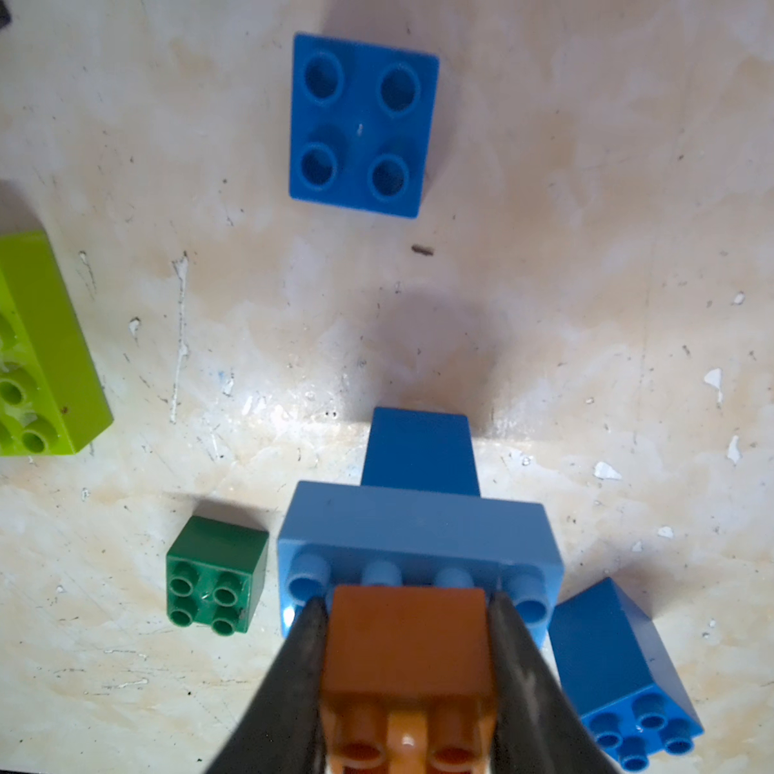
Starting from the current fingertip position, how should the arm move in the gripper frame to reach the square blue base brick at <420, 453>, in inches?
right: 0.2 in, up: 0.4 in and forward: 1.7 in
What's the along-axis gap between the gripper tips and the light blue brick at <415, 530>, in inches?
0.5 in
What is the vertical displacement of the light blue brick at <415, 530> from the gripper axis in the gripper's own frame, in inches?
up: 0.4 in
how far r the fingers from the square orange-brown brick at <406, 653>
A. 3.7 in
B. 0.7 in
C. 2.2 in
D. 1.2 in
B
